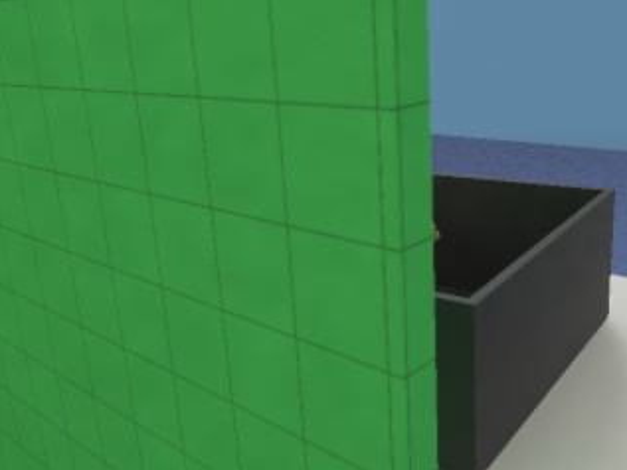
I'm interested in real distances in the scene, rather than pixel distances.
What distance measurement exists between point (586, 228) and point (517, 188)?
0.514 ft

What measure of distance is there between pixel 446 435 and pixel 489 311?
0.120 m

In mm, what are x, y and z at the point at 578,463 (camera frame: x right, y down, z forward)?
(240, 206, 664)

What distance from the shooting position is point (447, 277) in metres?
1.059

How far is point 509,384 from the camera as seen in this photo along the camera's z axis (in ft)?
2.222

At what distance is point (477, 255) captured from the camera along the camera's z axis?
101.9cm

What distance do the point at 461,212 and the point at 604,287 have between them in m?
0.212

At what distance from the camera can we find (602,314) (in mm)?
915

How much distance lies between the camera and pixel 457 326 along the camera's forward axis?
0.605 m

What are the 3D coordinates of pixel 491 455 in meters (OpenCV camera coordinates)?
(0.161, 0.199, 0.664)

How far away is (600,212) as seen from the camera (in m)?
0.849

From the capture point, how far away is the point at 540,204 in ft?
3.090

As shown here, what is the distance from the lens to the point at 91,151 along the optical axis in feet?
1.288

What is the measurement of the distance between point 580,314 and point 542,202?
0.169m

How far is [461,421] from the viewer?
63.0cm

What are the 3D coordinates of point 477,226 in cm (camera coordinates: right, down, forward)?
(22.7, -1.2, 100.6)
